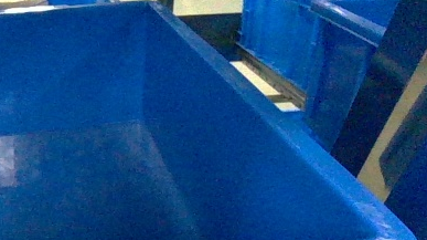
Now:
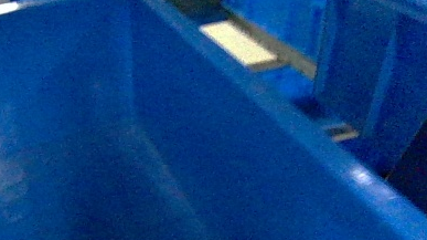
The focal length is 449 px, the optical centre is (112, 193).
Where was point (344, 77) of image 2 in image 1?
[326, 103]
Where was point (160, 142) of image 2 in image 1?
[158, 136]
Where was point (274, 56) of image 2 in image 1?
[278, 93]
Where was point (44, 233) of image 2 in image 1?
[48, 195]
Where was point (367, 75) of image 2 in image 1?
[343, 100]
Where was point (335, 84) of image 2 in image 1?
[319, 109]
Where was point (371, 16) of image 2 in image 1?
[347, 49]
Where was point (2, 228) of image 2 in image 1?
[13, 187]
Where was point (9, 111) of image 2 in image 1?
[34, 96]
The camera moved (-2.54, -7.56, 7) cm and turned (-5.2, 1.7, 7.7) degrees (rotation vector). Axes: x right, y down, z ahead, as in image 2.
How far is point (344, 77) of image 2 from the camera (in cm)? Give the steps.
In image 1: (326, 103)
Lens distortion: small
Without the rotation = (326, 103) rotated by (5.2, -1.7, -7.7) degrees = (298, 34)
Shift in x = 298 − 344 = -46 px
Pixels from centre = 298 − 112 = 186 px
Depth = (focal length × move right − pixels from centre × move ahead) / shift = (449 × (-2.54) − 186 × 7) / (-46) = (-1140.46 − 1302) / (-46) = -2442.46 / (-46) = 53.1 cm
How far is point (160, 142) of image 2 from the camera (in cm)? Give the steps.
In image 1: (158, 136)
Lens distortion: small
Without the rotation = (158, 136) rotated by (5.2, -1.7, -7.7) degrees = (134, 89)
Shift in y = 89 − 142 = -53 px
Pixels from centre = 89 − 193 = -104 px
Depth = (focal length × move down − pixels from centre × move ahead) / shift = (449 × (-7.56) − (-104) × 7) / (-53) = (-3394.44 − (-728)) / (-53) = -2666.44 / (-53) = 50.3 cm
